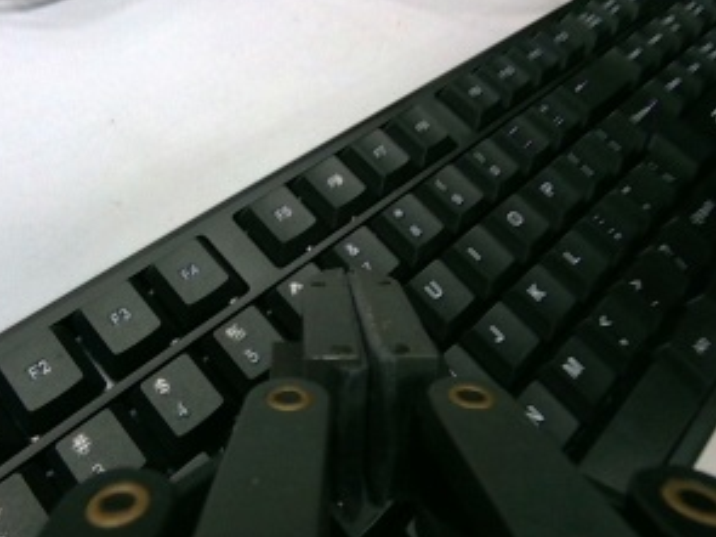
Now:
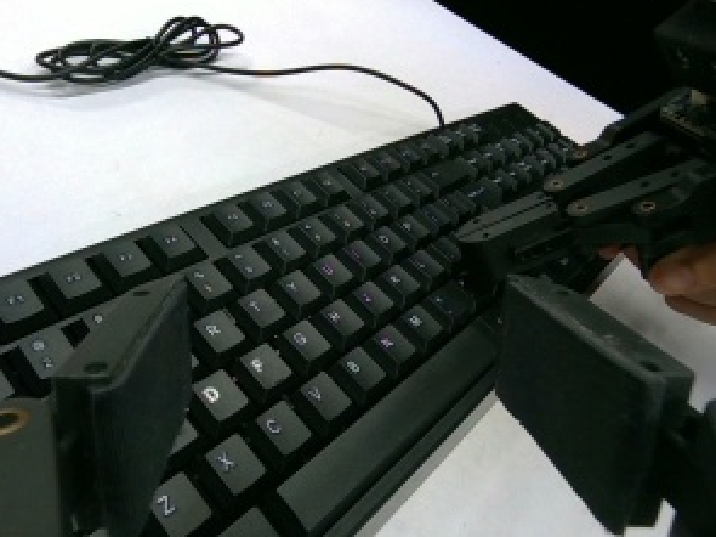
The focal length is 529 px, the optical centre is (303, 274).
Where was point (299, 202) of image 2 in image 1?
[383, 170]
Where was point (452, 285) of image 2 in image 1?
[623, 289]
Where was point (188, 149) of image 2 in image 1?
[212, 76]
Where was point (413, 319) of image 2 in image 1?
[571, 365]
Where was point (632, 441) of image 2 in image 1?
on the gripper
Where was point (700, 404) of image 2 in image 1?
out of view
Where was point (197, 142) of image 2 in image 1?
[225, 61]
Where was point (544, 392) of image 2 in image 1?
on the gripper
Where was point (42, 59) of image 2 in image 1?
out of view
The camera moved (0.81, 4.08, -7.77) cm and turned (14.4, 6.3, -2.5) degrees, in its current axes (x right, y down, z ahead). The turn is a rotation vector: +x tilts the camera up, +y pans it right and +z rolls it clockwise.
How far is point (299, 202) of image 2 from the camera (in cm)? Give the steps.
Same point in image 1: (383, 170)
Lens distortion: small
Without the rotation = (383, 170) rotated by (-14.4, -6.3, 2.5) degrees = (325, 307)
Shift in y = 307 - 202 = 105 px
Pixels from centre = 307 - 274 = 33 px
Depth = (focal length · move down - pixels from centre · move ahead) / shift = (529 · 4.08 - 33 · (-7.77)) / 105 = (2158.32 - (-256.41)) / 105 = 2414.73 / 105 = 23.0 cm
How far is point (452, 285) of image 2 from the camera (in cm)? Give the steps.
Same point in image 1: (623, 289)
Lens distortion: small
Without the rotation = (623, 289) rotated by (-14.4, -6.3, 2.5) degrees = (556, 434)
Shift in y = 434 - 285 = 149 px
Pixels from centre = 434 - 274 = 160 px
Depth = (focal length · move down - pixels from centre · move ahead) / shift = (529 · 4.08 - 160 · (-7.77)) / 149 = (2158.32 - (-1243.2)) / 149 = 3401.52 / 149 = 22.8 cm
